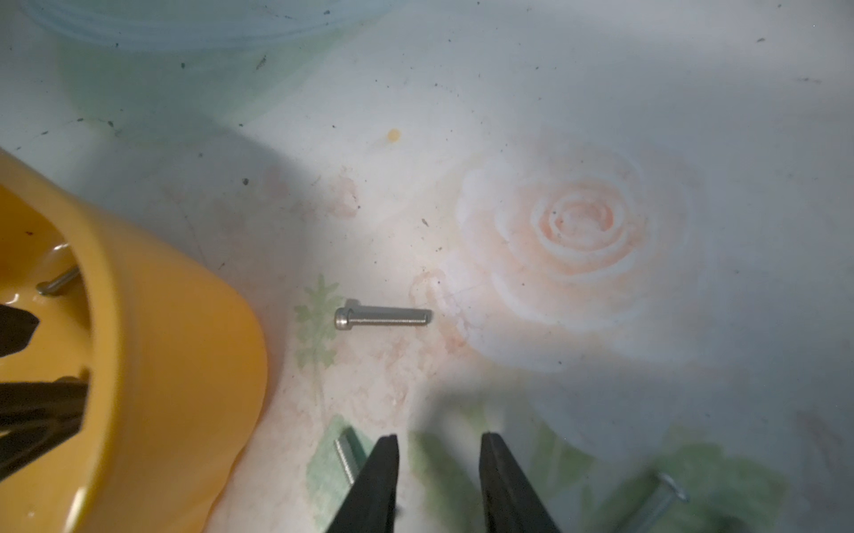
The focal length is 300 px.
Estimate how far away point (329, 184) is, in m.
0.14
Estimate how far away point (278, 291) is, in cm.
13.1
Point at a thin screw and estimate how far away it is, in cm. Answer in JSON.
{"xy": [351, 317], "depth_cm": 12.2}
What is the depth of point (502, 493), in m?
0.07
